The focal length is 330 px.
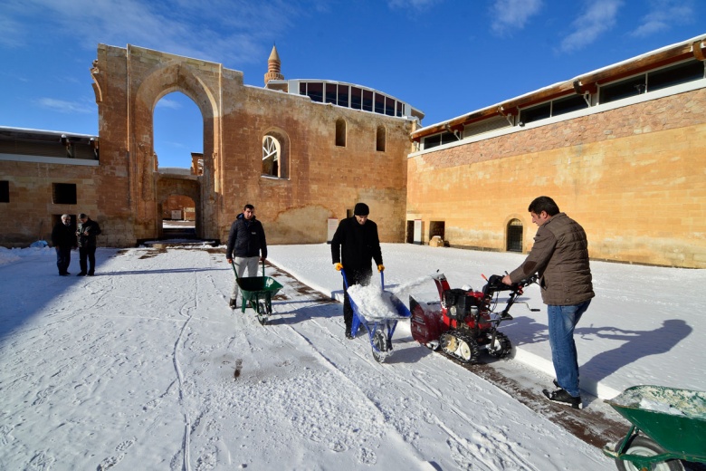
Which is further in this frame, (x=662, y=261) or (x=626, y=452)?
(x=662, y=261)

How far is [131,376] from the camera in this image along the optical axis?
3.02m

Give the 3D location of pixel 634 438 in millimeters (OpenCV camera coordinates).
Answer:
(1607, 1158, 1866)

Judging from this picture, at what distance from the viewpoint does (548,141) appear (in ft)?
45.6

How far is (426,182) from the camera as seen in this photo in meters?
19.7

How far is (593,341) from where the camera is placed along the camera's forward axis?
12.7 ft

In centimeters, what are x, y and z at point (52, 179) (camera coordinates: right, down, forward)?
(-1295, -239, 1409)

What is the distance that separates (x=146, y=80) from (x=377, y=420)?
60.1 ft

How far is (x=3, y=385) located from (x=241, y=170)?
15124 millimetres

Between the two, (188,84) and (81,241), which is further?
(188,84)

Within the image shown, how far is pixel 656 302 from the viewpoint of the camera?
5.93 metres

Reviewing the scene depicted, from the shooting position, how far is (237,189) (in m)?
16.9

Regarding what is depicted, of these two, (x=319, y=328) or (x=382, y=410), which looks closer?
(x=382, y=410)

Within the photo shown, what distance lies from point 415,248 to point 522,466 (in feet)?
51.7

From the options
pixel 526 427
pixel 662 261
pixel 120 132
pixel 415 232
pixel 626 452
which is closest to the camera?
pixel 626 452

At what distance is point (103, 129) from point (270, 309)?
1521cm

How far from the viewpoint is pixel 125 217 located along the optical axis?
15.2m

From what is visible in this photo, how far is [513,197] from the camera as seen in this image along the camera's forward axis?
15.2 m

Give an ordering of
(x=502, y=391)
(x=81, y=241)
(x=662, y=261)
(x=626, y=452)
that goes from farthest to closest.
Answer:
(x=662, y=261), (x=81, y=241), (x=502, y=391), (x=626, y=452)

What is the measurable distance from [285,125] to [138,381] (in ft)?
55.6

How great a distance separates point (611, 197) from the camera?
1188 cm

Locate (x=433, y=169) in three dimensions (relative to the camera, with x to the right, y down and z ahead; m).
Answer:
(4.71, -3.85, 19.23)

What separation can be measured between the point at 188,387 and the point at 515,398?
2807 millimetres
